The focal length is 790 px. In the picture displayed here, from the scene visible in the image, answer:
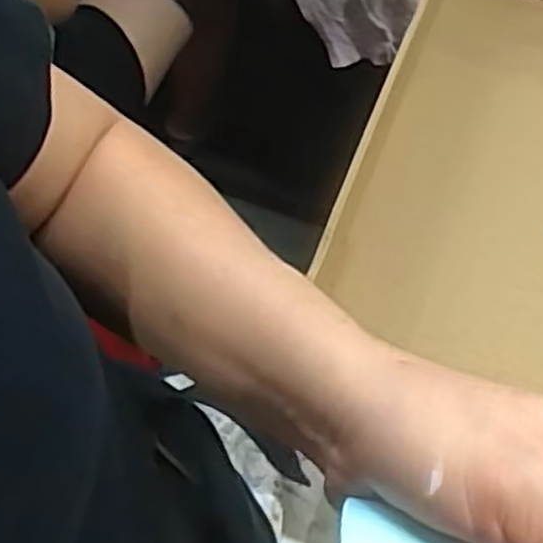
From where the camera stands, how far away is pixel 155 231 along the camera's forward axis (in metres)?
0.320

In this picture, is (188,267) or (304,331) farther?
(188,267)

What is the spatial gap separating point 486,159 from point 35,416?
447 millimetres

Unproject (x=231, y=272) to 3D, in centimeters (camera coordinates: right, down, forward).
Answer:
(-1.5, 0.0, 30.3)

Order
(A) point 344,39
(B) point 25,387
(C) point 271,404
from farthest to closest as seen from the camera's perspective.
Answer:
(A) point 344,39 → (C) point 271,404 → (B) point 25,387

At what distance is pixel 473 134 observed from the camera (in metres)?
0.596

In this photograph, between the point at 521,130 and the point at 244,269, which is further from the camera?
the point at 521,130

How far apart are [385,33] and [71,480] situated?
73.7 cm

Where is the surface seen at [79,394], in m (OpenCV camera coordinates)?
(-0.059, 0.038, 0.257)

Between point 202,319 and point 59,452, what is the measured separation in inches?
3.00

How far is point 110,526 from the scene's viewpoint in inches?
11.65

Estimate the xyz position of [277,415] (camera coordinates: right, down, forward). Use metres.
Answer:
(0.003, 0.051, 0.285)

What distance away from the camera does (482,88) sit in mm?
602

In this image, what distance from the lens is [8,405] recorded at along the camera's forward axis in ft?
0.729

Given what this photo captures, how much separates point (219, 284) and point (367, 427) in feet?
0.287

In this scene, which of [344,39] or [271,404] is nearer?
[271,404]

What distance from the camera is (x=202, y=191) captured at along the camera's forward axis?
34.6 centimetres

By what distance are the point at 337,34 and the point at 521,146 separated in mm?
389

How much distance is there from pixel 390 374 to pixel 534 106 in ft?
1.364

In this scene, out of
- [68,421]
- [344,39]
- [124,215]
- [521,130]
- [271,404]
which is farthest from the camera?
[344,39]

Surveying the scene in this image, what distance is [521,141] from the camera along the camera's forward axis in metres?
0.589

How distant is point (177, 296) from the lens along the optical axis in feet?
1.019

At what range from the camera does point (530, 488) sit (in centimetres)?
20.9
